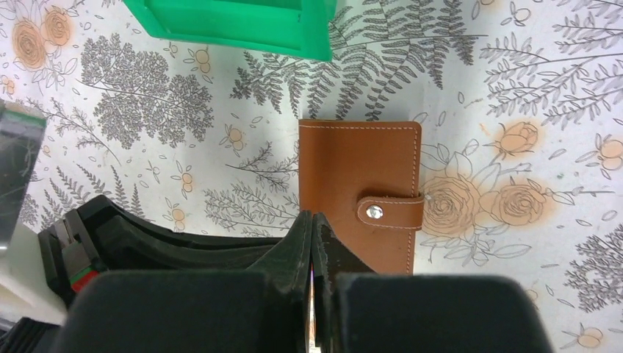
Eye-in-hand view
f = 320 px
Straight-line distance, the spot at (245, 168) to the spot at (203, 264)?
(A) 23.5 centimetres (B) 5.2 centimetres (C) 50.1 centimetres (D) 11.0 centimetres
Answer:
D
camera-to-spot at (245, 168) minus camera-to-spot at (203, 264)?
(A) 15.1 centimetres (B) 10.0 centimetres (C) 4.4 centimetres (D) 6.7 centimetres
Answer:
B
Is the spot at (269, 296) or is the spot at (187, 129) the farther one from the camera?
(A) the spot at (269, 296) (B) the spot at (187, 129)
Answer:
B
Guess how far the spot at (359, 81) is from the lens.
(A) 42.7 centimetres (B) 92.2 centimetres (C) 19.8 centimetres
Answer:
C
